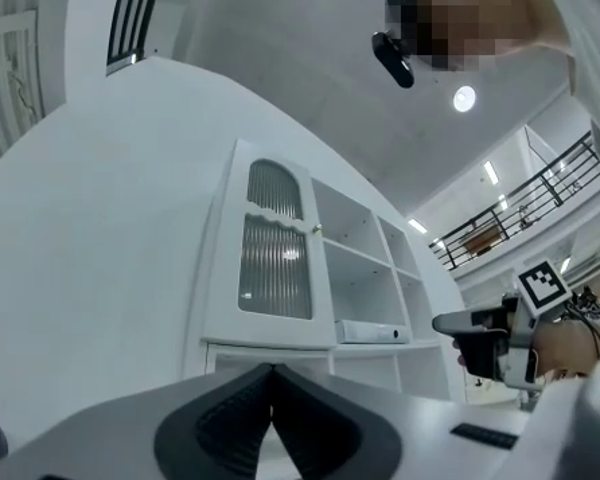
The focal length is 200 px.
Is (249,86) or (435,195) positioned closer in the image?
(249,86)

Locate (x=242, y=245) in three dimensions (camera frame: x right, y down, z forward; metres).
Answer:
(-0.125, 0.011, 0.437)

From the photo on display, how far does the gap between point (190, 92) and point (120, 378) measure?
1.774m

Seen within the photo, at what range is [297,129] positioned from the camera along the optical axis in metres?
1.814

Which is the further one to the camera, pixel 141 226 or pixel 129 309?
pixel 141 226

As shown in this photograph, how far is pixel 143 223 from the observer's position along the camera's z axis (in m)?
0.572

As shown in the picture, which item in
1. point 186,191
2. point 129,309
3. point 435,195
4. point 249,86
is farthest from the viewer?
point 435,195

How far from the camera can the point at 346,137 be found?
492.0cm

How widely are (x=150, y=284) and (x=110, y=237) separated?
21.1 cm

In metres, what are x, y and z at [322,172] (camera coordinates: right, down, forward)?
(0.173, -0.511, 1.548)

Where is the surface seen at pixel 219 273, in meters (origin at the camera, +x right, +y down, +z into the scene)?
(-0.152, 0.063, 0.363)

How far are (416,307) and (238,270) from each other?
91.2 centimetres

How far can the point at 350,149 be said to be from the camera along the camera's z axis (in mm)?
5175

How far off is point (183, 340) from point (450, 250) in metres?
5.616

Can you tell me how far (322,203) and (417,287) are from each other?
0.622 meters

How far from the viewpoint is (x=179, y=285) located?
1.780ft

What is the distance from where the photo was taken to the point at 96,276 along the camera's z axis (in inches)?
15.77

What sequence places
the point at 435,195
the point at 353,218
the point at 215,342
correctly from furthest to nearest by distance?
the point at 435,195 → the point at 353,218 → the point at 215,342

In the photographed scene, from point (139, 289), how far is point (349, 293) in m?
0.841

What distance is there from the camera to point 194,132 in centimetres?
99.4

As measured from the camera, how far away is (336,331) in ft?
1.645

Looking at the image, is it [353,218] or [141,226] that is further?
[353,218]

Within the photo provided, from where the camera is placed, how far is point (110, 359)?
322 mm
